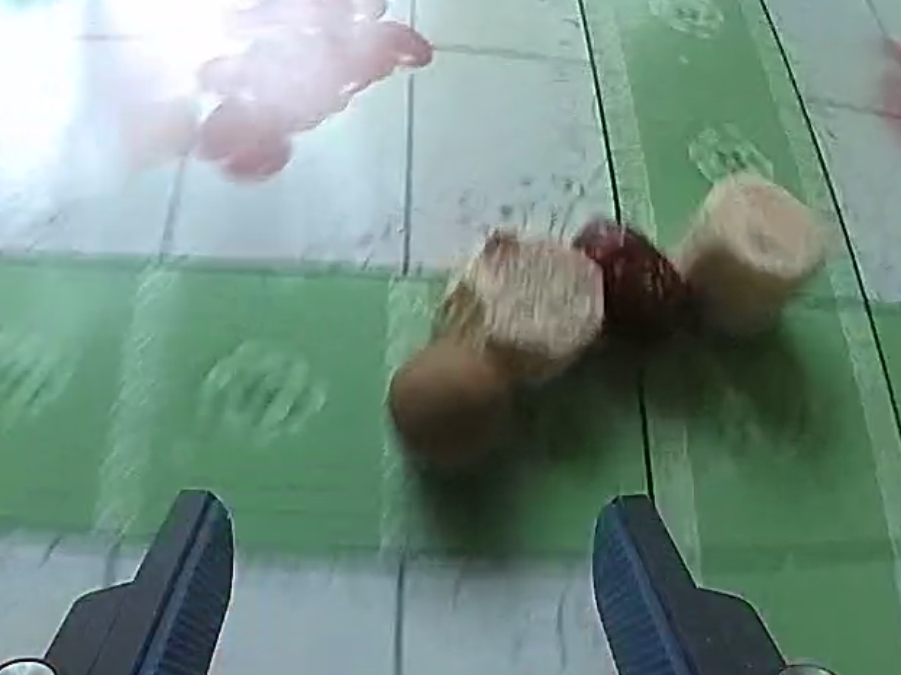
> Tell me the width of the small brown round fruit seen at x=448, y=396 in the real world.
The real width of the small brown round fruit seen at x=448, y=396 is roughly 20 mm.
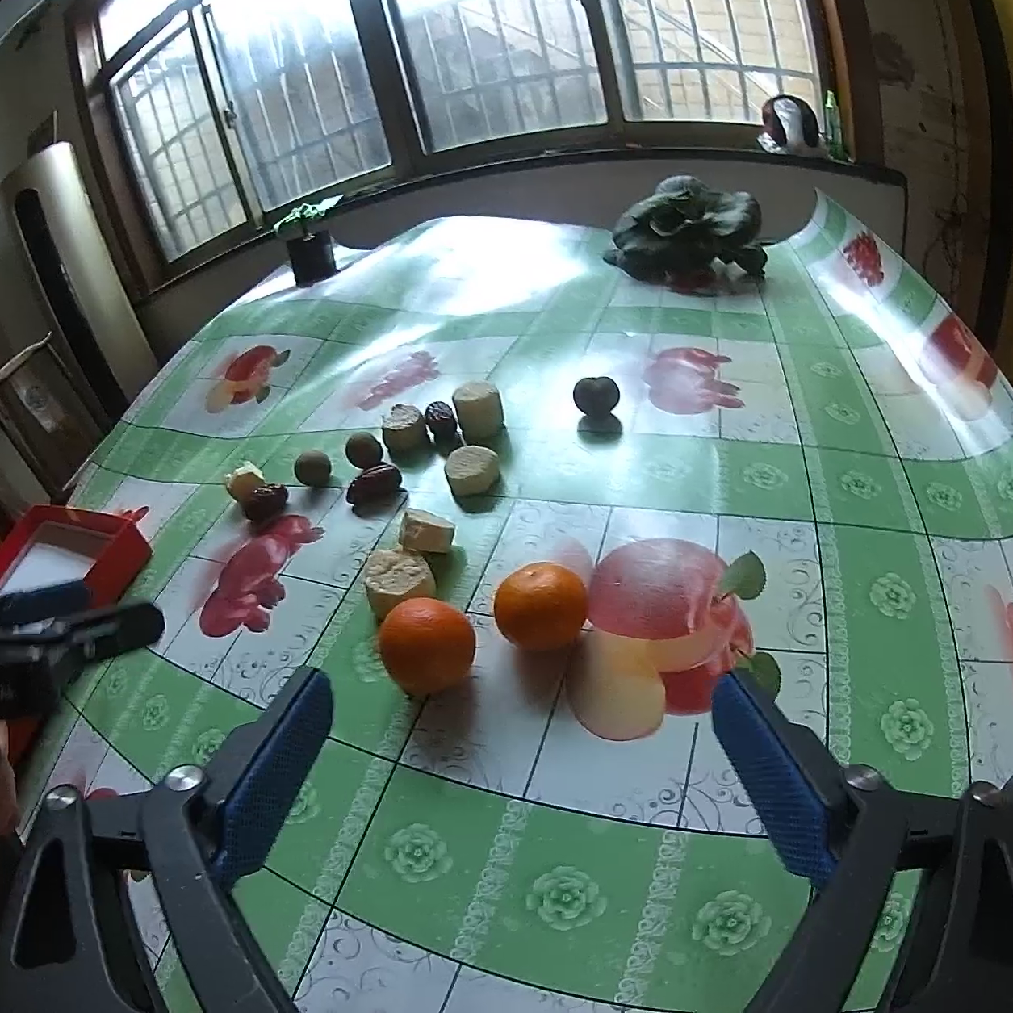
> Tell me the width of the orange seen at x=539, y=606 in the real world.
The real width of the orange seen at x=539, y=606 is roughly 33 mm.
